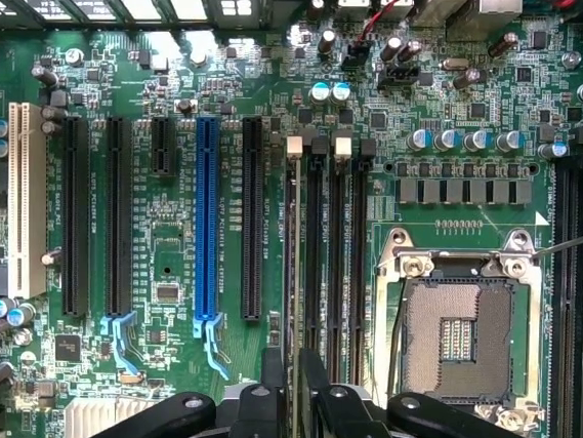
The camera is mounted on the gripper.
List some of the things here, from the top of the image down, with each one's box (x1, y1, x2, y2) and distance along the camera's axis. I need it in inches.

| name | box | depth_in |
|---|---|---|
| silver cylindrical capacitor | [318, 29, 336, 54] | 6.8 |
| silver cylindrical capacitor | [488, 32, 518, 58] | 6.8 |
| silver cylindrical capacitor | [380, 37, 403, 63] | 6.8 |
| silver cylindrical capacitor | [397, 40, 422, 63] | 6.8 |
| silver cylindrical capacitor | [31, 66, 58, 87] | 7.2 |
| silver cylindrical capacitor | [453, 68, 481, 90] | 6.8 |
| white PCI slot | [8, 103, 47, 300] | 6.8 |
| black PCIe slot | [60, 117, 90, 317] | 7.2 |
| black RAM slot | [241, 117, 263, 321] | 7.2 |
| black PCIe slot | [106, 118, 132, 316] | 7.1 |
| silver cylindrical capacitor | [496, 130, 523, 153] | 7.0 |
| silver cylindrical capacitor | [538, 142, 569, 160] | 7.0 |
| silver cylindrical capacitor | [6, 303, 36, 327] | 7.2 |

